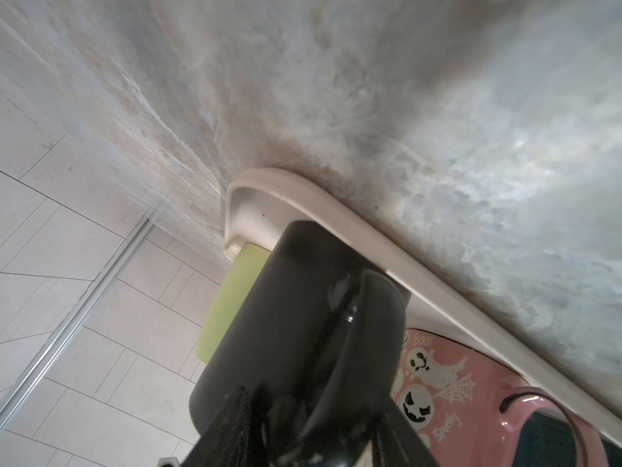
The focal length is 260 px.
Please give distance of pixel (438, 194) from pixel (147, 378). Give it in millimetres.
Approx. 880 millimetres.

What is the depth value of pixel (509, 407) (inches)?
Approx. 6.0 inches.

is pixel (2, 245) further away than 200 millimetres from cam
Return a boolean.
True

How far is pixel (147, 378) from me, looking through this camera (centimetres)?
Approx. 70.1 centimetres.

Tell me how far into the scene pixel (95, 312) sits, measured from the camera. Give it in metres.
Approx. 0.684 metres.

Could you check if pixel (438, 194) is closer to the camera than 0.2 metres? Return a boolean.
True

